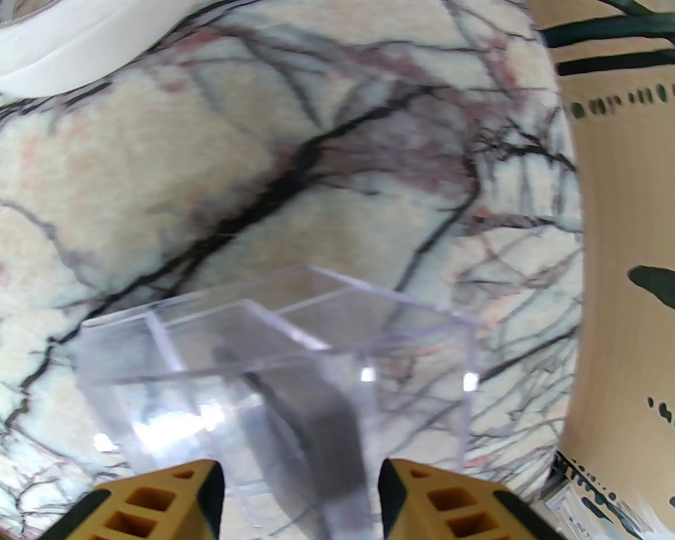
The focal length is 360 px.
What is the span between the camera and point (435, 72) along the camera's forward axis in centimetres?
11.7

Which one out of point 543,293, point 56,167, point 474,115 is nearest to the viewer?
point 56,167

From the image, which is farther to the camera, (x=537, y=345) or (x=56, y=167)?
(x=537, y=345)

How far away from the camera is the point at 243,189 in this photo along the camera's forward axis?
0.381 ft

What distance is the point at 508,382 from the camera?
16.9 cm

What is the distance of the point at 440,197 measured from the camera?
131 millimetres

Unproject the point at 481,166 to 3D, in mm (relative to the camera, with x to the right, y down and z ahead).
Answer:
(75, -45, 131)

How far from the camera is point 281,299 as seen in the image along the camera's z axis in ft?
0.422

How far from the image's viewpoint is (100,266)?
11.2cm

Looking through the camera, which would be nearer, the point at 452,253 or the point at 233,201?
the point at 233,201

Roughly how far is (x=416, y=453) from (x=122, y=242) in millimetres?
175

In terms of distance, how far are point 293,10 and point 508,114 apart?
102 mm

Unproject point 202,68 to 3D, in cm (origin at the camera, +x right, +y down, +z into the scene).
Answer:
(-3.5, -7.0, 10.2)

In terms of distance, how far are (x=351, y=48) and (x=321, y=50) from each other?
11 millimetres

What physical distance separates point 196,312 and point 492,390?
15.8cm

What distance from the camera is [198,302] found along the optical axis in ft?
0.398

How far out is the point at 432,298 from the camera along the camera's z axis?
141mm
